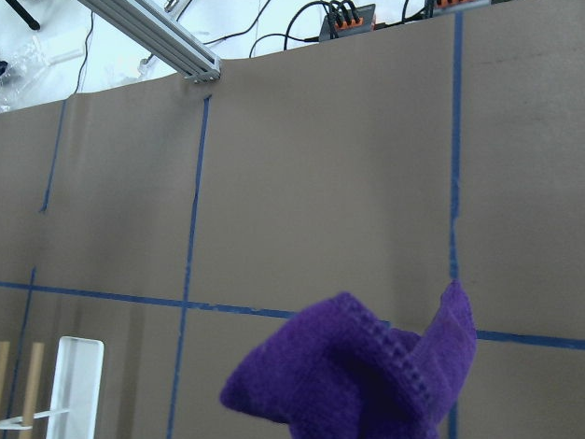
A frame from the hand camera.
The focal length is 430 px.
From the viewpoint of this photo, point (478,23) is 53.8 cm away.
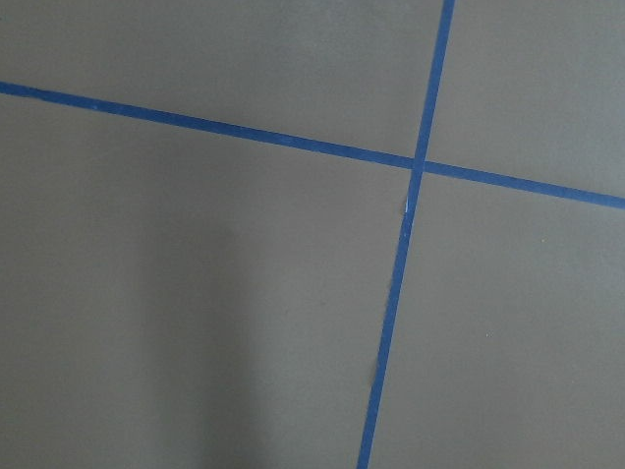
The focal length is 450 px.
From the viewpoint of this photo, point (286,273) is 40.9 cm away.
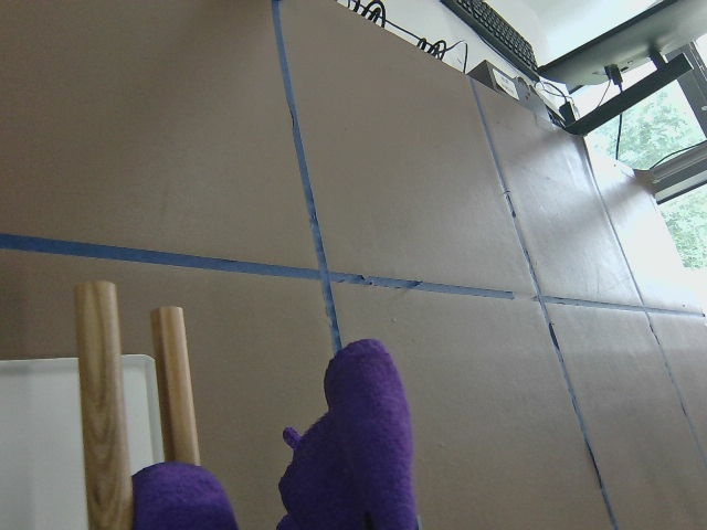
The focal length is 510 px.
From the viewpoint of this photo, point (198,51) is 48.1 cm away.
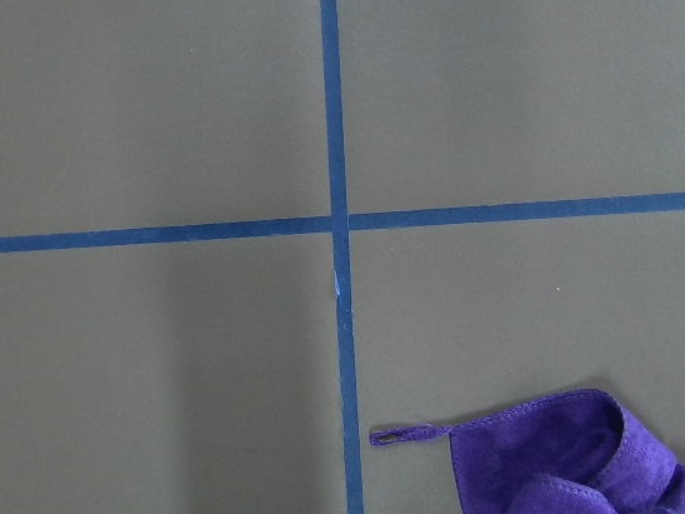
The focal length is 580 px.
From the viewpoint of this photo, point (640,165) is 34.0 cm away.
